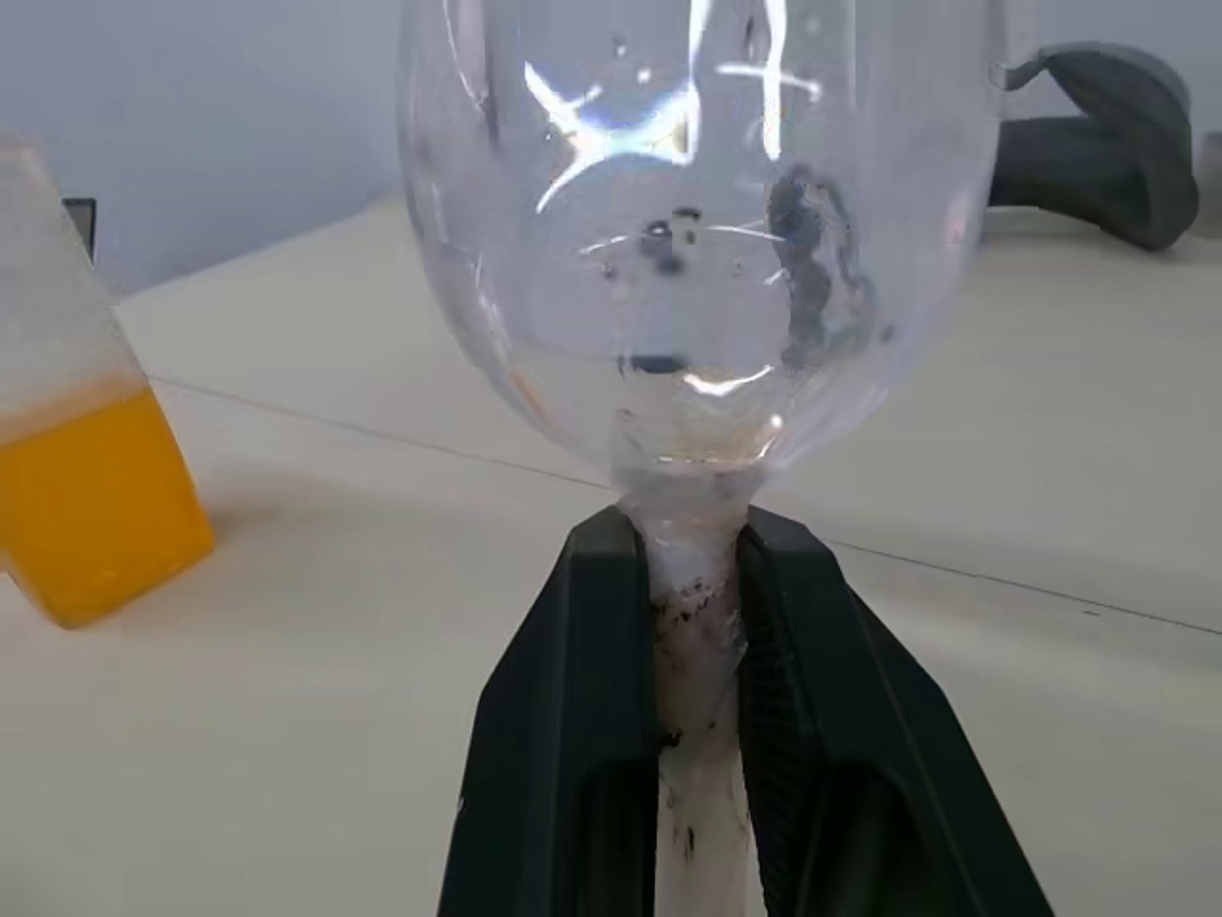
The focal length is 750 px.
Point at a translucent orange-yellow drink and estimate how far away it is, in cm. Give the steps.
Position in the image: (104, 520)
Edge pixels: (52, 408), (127, 598)
Apparent size = sqrt((127 - 52)**2 + (598 - 408)**2) = 204 px
Actual size ~ 6.0 cm
Depth = focal length * actual size / apparent size = 750 * 6.0 / 204 = 22.1 cm
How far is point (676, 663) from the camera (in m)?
0.078
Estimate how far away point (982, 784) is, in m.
0.060
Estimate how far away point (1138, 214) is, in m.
0.363
